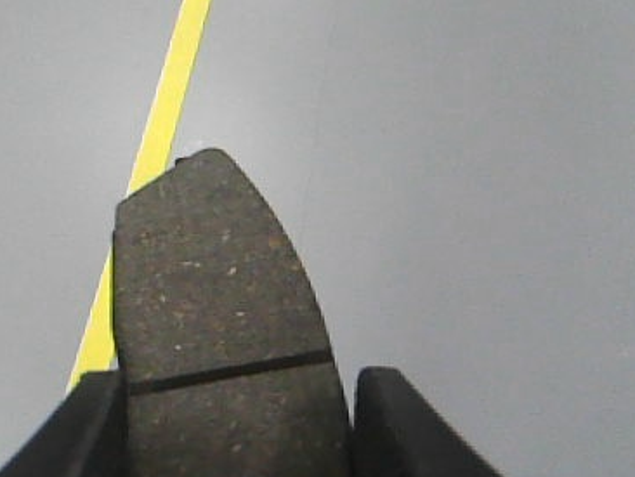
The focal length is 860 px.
Operator: Judging from the image, how far is the surface at (x=526, y=326) from the surface at (x=158, y=389)? Tell me briefly.
Robot: roughly 1.102 m
Operator: Can you tell if the surface at (x=429, y=32) is more than 3 m away from the camera?
Robot: No
Operator: For this image, determine the depth of the surface at (x=417, y=444). Tell me briefly.
Robot: 0.101 m from the camera.
Operator: From this vantage point, how far off is the surface at (x=49, y=280)? Tell me briefly.
Robot: Somewhere near 1.321 m.
Operator: The surface at (x=425, y=248) — depth? Tell me briefly.
Robot: Its depth is about 1.277 m.
Operator: what depth is the surface at (x=158, y=389) at
Tell me briefly.
Robot: I'd say 0.139 m.
Operator: Give me the depth of the surface at (x=568, y=394). Tell me briefly.
Robot: I'd say 1.140 m.
